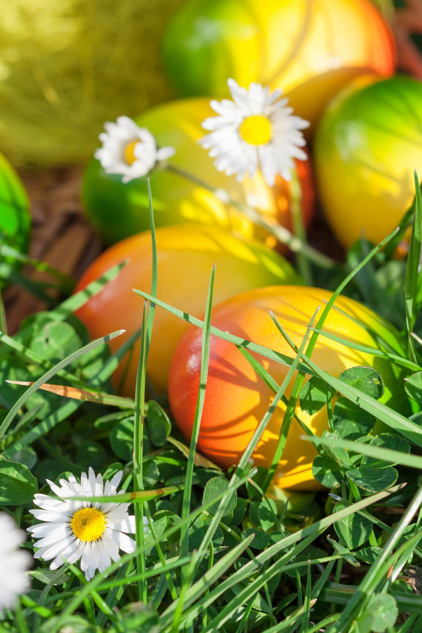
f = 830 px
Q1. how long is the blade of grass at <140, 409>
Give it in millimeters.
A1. 78

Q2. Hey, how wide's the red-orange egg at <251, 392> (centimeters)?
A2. 4.4

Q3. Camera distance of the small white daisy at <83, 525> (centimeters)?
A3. 15.2

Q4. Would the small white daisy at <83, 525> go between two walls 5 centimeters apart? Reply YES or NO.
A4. YES

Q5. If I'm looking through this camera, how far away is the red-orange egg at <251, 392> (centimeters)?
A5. 17.1

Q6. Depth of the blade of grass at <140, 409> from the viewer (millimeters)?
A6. 158

